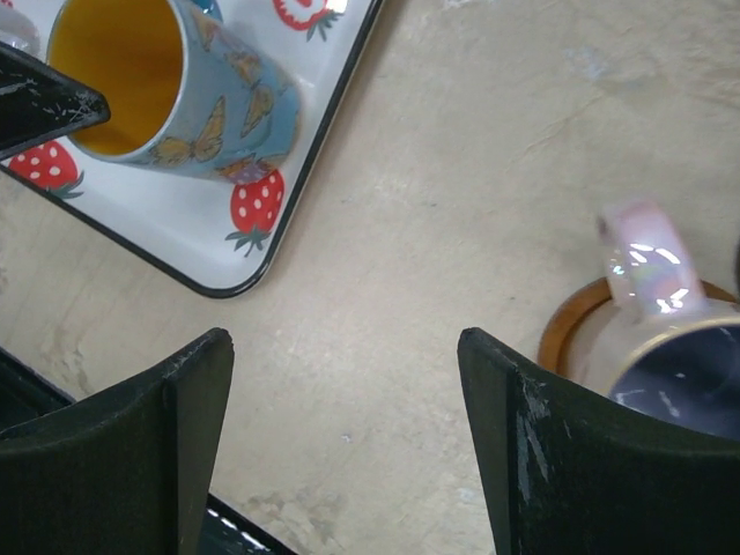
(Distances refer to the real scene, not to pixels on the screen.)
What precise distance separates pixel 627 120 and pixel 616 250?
0.391ft

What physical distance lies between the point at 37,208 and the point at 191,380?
38.5cm

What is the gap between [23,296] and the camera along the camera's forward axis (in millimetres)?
413

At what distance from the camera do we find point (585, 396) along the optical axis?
94mm

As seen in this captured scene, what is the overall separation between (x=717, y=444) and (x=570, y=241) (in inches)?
8.95

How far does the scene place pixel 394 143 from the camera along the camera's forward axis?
307 mm

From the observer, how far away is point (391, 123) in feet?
1.006

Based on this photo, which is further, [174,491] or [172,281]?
[172,281]

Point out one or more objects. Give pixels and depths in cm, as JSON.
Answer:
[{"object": "purple-inside cup", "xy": [730, 370], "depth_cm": 24.4}, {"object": "coaster", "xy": [568, 330], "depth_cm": 27.2}]

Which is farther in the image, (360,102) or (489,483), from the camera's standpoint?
(360,102)

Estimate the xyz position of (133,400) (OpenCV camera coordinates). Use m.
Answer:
(-0.043, 0.022, 0.088)

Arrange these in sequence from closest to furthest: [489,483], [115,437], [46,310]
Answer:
[115,437], [489,483], [46,310]

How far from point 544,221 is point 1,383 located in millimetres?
453

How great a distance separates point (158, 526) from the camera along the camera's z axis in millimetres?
90

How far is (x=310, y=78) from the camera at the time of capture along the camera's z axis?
1.039ft

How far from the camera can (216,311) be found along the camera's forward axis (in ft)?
1.162

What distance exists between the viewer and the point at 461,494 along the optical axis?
1.009ft

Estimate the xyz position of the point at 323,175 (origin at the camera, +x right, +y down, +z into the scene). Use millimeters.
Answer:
(-30, -66, 323)
